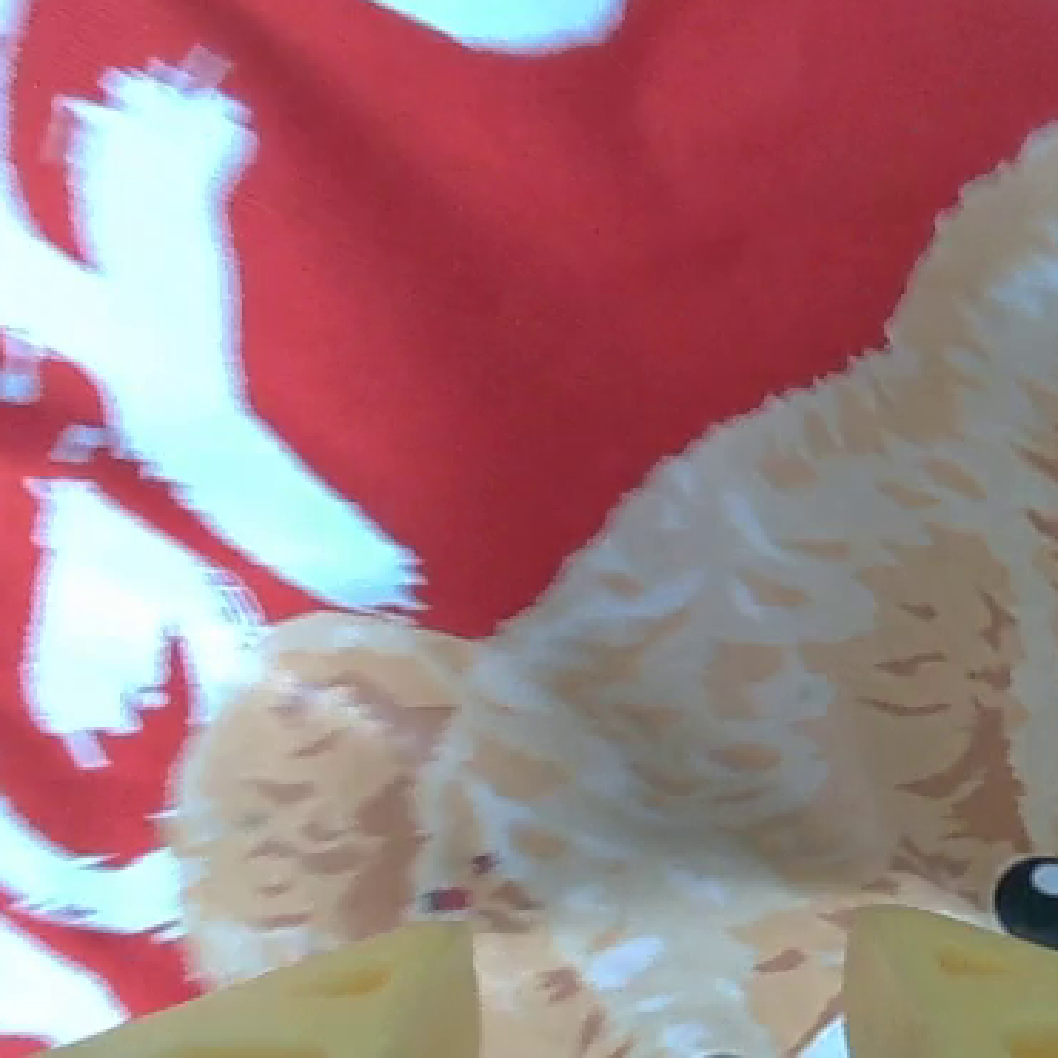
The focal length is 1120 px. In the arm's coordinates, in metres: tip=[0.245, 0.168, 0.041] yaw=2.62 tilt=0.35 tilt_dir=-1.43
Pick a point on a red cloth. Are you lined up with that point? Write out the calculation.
Red cloth: at (520, 272)
Going straight down, the gripper lands at: (697, 875)
Offset right in the picture ≈ -0.015 m
Offset up in the picture ≈ 0.058 m
Picture right, in the arm's axes = (cos(yaw), sin(yaw)) = (cos(2.62), sin(2.62)) = (-0.867, 0.498)
Picture up, in the arm's axes = (-sin(yaw), cos(yaw)) = (-0.498, -0.867)
Move = offset right · picture right + offset up · picture up = -0.015 · (-0.867, 0.498) + 0.058 · (-0.498, -0.867) = (-0.016, -0.058) m
Target = tip + move = (0.245, 0.168) + (-0.016, -0.058) = (0.229, 0.110) m
Distance to move = √((-0.016)² + (-0.058)²) = 0.060 m
Lined up (within 0.02 m)? 0.060 ≥ 0.02, so no
